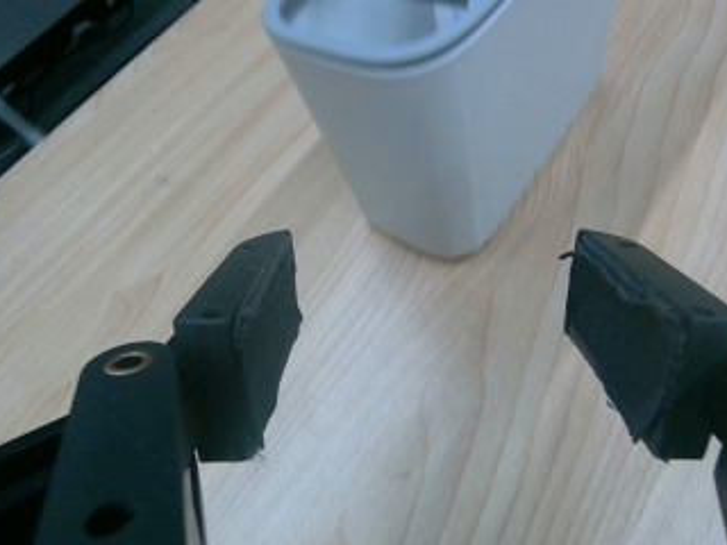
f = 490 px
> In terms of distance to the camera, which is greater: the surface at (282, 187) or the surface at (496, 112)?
surface at (282, 187)
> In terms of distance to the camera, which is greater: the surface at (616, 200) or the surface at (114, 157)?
surface at (114, 157)
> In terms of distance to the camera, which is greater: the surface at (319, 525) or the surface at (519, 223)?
surface at (519, 223)
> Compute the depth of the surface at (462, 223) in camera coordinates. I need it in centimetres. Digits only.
20.1
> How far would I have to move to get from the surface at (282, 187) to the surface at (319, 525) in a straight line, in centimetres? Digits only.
17.2
